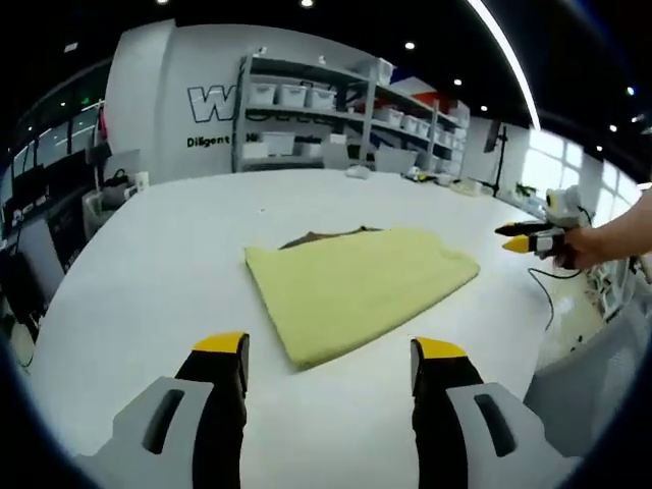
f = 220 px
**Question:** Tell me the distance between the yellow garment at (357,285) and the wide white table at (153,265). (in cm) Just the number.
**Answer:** 31.8

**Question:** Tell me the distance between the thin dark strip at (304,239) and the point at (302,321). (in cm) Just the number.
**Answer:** 18.9

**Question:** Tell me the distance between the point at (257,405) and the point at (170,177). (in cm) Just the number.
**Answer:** 272.6

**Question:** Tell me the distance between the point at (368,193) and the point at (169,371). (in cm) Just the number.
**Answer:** 77.8

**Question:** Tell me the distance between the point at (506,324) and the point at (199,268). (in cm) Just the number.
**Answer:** 45.6

